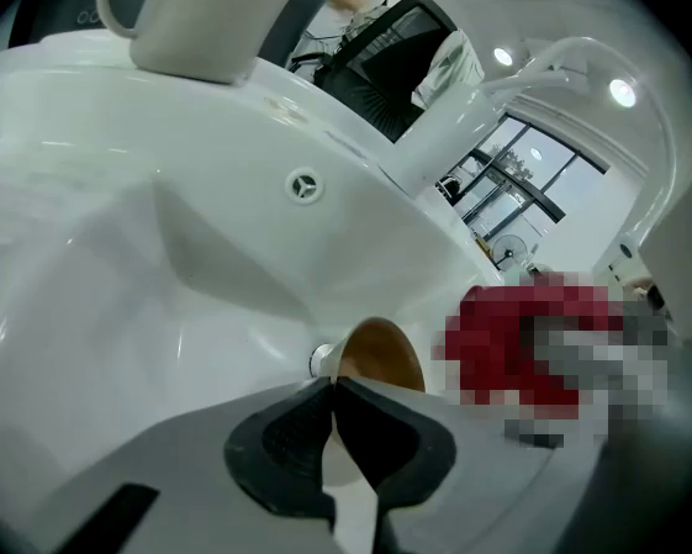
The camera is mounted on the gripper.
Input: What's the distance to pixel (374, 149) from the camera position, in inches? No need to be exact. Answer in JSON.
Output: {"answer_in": 7}
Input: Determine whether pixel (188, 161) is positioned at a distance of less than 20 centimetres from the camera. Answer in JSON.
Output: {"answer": true}
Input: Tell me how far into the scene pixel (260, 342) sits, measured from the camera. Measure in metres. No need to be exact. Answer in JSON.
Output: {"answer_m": 0.16}
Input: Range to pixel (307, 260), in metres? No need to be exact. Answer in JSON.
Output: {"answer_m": 0.17}
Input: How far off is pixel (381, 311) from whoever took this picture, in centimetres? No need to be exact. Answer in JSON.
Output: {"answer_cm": 25}
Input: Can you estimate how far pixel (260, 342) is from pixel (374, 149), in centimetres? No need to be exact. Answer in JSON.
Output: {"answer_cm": 23}
